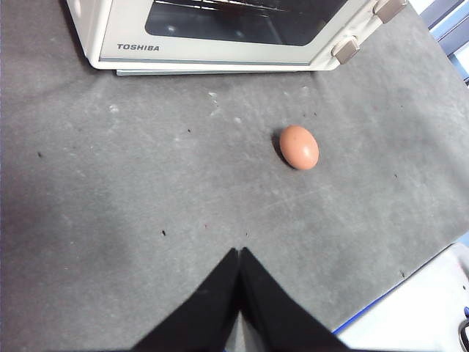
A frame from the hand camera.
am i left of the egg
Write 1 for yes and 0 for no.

1

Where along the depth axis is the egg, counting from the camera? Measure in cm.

41.0 cm

